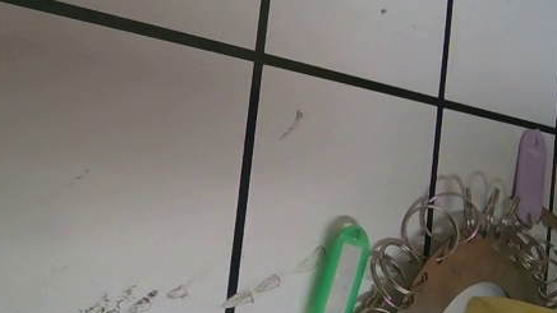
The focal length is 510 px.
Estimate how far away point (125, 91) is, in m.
0.154
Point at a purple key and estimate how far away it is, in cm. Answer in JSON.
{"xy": [533, 157], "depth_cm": 26.0}
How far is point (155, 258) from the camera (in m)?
0.159
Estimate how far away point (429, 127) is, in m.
0.222
